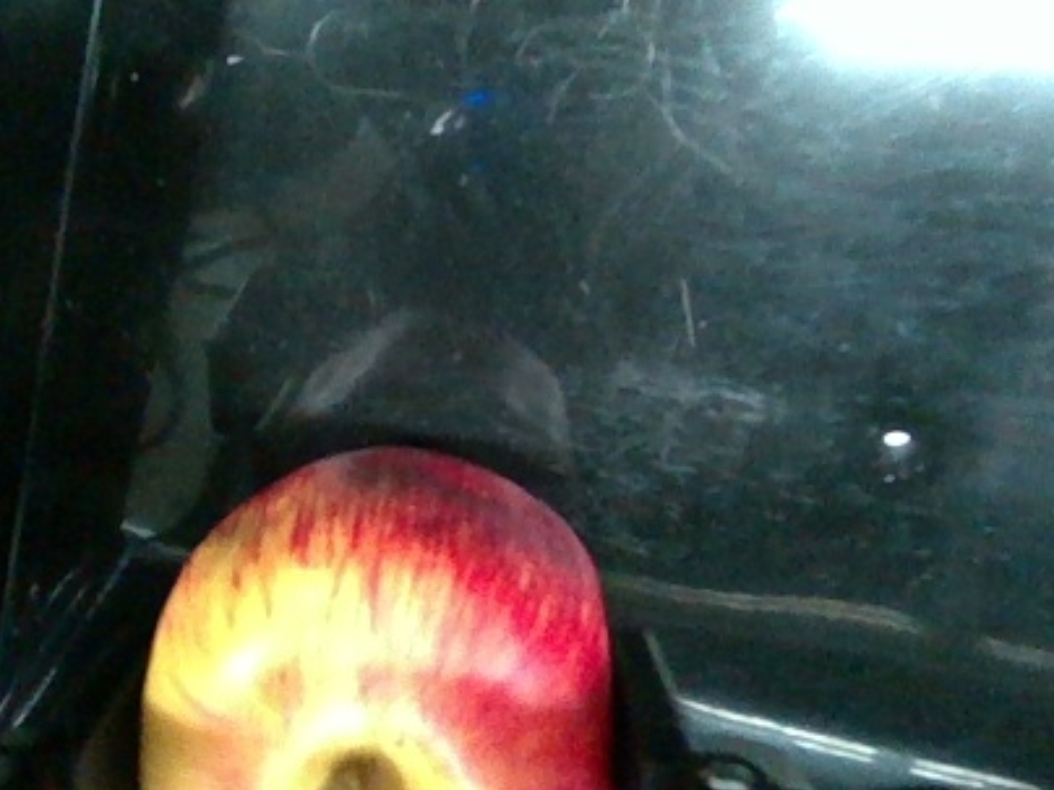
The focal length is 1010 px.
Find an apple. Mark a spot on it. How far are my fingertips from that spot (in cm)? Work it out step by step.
Where the fingertips would meet: at (385, 711), depth: about 16.4 cm
Apple: at (379, 697), depth: about 11.9 cm
Forward = object depth - fingertip depth = 11.9 - 16.4 = -4.5 cm
Right of the fingertips: about 0.2 cm
Down from the fingertips: about -1.9 cm
Total distance = sqrt(forward^2 + right^2 + down^2) = sqrt((-4.5)^2 + 0.2^2 + (-1.9)^2) = 4.9 cm
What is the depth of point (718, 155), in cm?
16.3
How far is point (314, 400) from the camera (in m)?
0.179
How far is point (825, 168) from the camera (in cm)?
16.3
